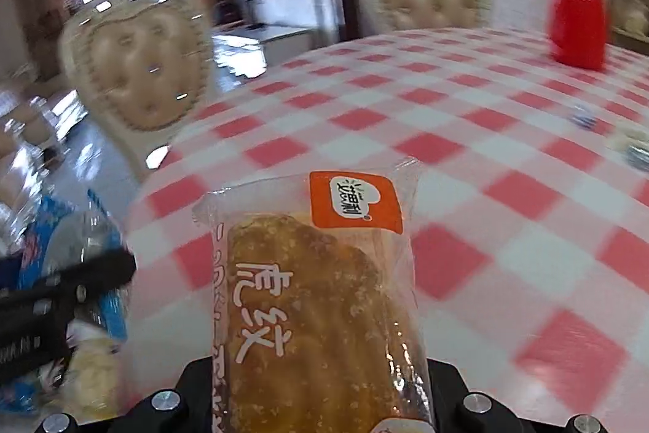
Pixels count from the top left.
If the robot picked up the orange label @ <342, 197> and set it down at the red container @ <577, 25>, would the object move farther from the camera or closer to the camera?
farther
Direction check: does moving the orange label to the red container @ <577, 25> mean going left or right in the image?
right
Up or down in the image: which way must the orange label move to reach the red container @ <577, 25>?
up
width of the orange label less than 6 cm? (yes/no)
yes
